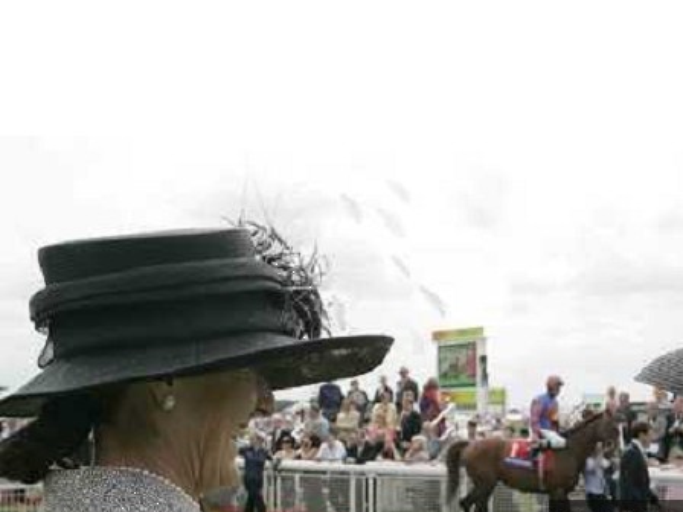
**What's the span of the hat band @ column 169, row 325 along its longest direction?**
0.29m.

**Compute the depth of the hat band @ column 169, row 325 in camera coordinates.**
2.21m.

